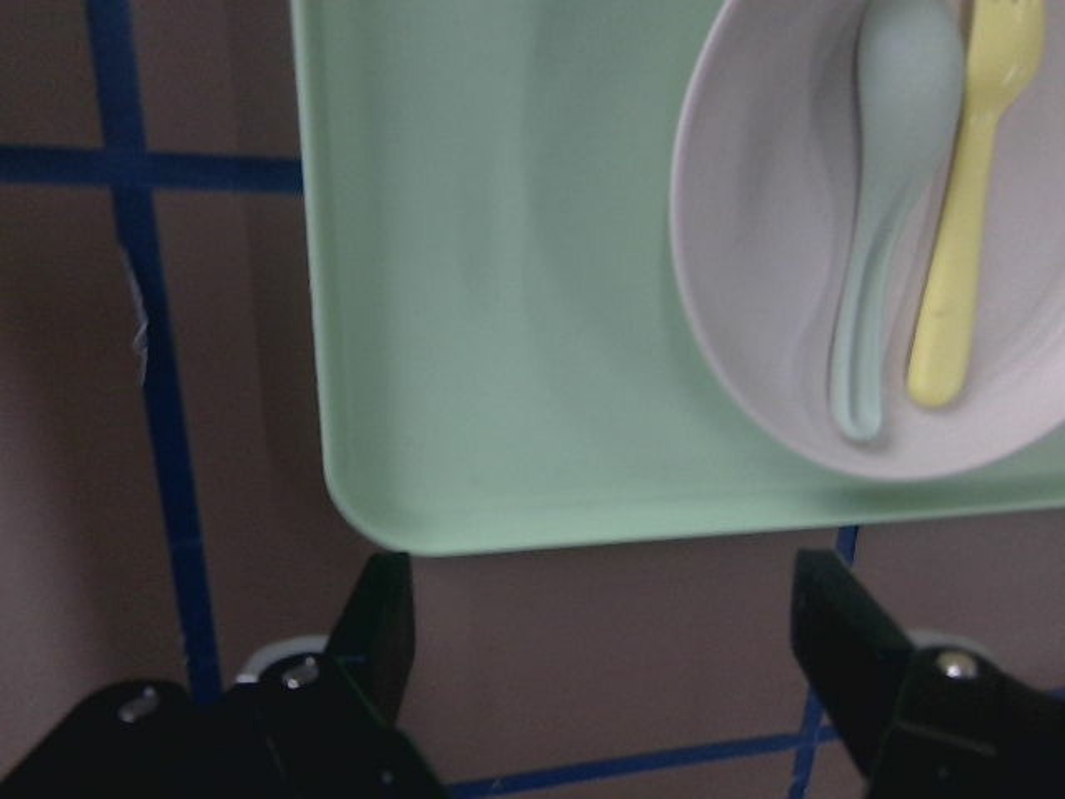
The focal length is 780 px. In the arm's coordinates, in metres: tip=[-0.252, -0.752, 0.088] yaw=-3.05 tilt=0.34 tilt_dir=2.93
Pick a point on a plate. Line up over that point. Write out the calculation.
Plate: pixel (747, 250)
Going straight down, the gripper lands at: (501, 447)
Offset right in the picture ≈ 0.073 m
Offset up in the picture ≈ 0.056 m
Picture right, in the arm's axes = (cos(yaw), sin(yaw)) = (cos(-3.05), sin(-3.05)) = (-0.996, -0.091)
Picture up, in the arm's axes = (-sin(yaw), cos(yaw)) = (0.091, -0.996)
Move = offset right * picture right + offset up * picture up = 0.073 * (-0.996, -0.091) + 0.056 * (0.091, -0.996) = (-0.068, -0.062) m
New position = tip + move = (-0.252, -0.752) + (-0.068, -0.062) = (-0.320, -0.814) m
Distance to move = sqrt((-0.068)^2 + (-0.062)^2) = 0.092 m
Lined up before moving (within 0.02 m)? 0.092 >= 0.02, so no
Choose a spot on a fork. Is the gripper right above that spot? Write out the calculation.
Fork: pixel (965, 202)
Going straight down, the gripper lands at: (501, 447)
Offset right in the picture ≈ 0.150 m
Offset up in the picture ≈ 0.067 m
Picture right, in the arm's axes = (cos(yaw), sin(yaw)) = (cos(-3.05), sin(-3.05)) = (-0.996, -0.091)
Picture up, in the arm's axes = (-sin(yaw), cos(yaw)) = (0.091, -0.996)
Move = offset right * picture right + offset up * picture up = 0.150 * (-0.996, -0.091) + 0.067 * (0.091, -0.996) = (-0.143, -0.080) m
New position = tip + move = (-0.252, -0.752) + (-0.143, -0.080) = (-0.395, -0.832) m
Distance to move = sqrt((-0.143)^2 + (-0.080)^2) = 0.164 m
Lined up (within 0.02 m)? 0.164 >= 0.02, so no
